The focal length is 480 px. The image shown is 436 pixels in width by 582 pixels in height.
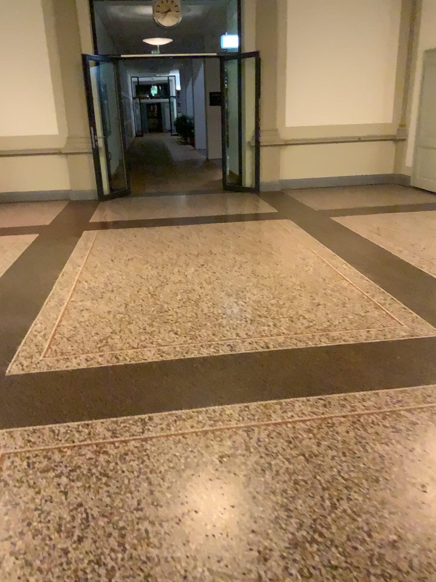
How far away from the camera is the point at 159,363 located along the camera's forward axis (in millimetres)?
2889

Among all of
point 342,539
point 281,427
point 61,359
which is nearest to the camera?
point 342,539

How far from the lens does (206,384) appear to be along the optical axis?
2.65 meters

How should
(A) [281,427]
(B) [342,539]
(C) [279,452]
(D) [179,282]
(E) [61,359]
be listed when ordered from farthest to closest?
1. (D) [179,282]
2. (E) [61,359]
3. (A) [281,427]
4. (C) [279,452]
5. (B) [342,539]

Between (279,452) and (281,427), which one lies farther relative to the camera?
(281,427)

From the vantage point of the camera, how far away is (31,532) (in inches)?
68.6

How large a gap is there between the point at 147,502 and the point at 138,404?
2.18 feet

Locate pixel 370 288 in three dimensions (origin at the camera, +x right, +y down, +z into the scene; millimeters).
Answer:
(1239, 33, 3918)

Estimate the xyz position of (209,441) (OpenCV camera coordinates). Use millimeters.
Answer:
(-37, 705, 2184)

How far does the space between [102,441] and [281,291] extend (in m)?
2.12

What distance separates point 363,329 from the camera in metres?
3.22

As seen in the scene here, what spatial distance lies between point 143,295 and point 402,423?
2.28 metres

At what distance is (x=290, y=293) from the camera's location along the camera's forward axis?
12.7ft

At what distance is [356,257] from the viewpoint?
15.5 feet

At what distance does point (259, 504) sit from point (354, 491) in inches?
15.0

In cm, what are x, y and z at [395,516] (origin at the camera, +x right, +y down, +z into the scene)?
(65, 84, 177)

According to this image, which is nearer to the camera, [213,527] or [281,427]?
[213,527]

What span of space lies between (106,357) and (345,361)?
4.71 ft

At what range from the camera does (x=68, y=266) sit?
4.69 m

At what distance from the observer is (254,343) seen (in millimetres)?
3092

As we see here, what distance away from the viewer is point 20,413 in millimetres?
2422

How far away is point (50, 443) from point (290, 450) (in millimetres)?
1085

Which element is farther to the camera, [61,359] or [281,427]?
[61,359]
